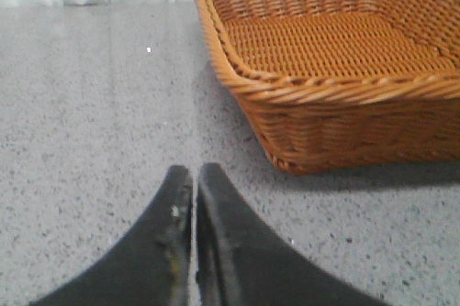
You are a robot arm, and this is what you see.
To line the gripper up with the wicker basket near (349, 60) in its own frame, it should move 14 cm right and 4 cm down.
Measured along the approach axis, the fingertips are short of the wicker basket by 27 cm.
